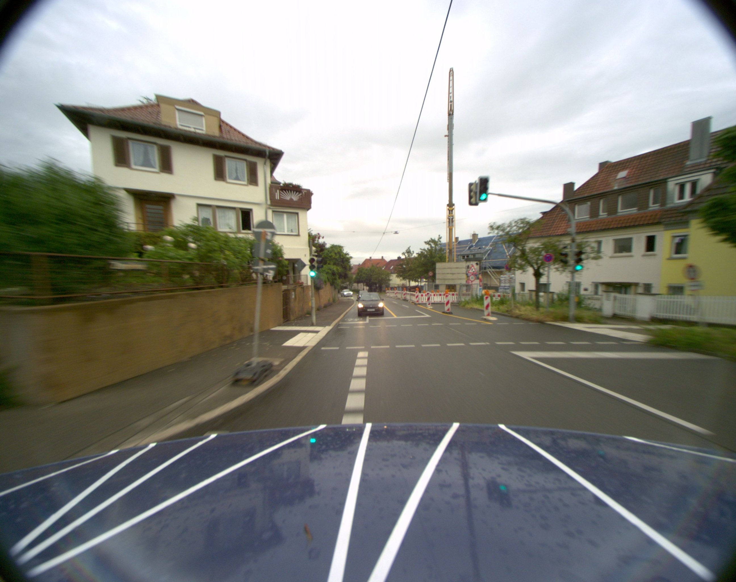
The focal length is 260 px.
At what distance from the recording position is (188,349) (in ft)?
18.7

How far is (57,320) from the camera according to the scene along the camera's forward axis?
3341mm

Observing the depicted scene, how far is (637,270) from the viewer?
1680cm

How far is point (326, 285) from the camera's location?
81.0 ft

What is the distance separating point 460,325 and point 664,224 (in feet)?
49.1

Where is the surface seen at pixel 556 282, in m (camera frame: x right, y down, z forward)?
(15.08, -0.94, 20.87)

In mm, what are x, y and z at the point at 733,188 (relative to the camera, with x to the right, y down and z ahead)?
(8051, -2322, 5722)

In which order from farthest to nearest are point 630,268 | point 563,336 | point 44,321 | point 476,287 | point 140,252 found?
1. point 476,287
2. point 630,268
3. point 563,336
4. point 140,252
5. point 44,321

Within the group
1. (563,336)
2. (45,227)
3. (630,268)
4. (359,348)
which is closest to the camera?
(45,227)

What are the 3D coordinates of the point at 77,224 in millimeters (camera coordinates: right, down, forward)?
(-4301, -1027, 3812)

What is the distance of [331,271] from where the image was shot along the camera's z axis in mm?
28172

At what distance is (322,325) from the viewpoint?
12107mm

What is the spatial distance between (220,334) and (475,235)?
148 feet

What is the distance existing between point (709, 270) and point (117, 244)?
21.5m

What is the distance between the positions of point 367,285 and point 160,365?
75.0 meters

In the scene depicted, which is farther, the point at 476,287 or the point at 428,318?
the point at 476,287

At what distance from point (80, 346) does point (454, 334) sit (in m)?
9.37

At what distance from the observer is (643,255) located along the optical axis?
54.2 feet

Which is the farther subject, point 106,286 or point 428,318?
point 428,318

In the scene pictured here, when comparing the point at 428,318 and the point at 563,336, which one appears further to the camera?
the point at 428,318

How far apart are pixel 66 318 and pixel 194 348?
8.49 feet

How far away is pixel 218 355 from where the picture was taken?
261 inches

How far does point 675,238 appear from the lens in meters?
15.5
